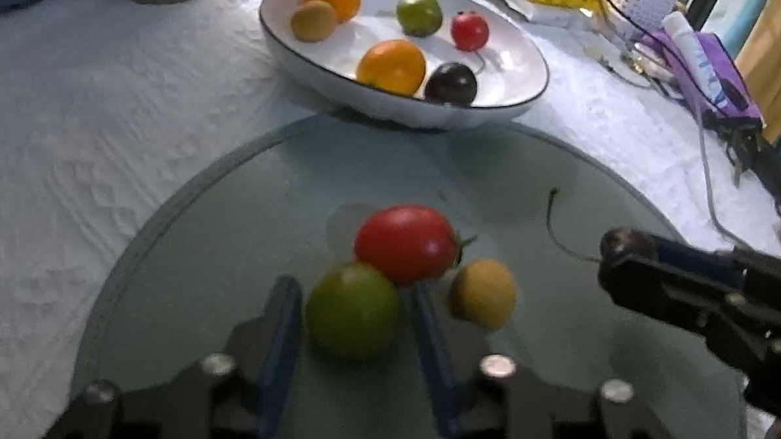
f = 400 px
How broad is the green fruit at pixel 354,306?
(1) 0.045 m
(2) 0.122 m
(3) 0.074 m
(4) 0.027 m
(4)

Which is closest to the camera between the red fruit at pixel 471,31 and the green fruit at pixel 354,306?
(1) the red fruit
(2) the green fruit
(2)

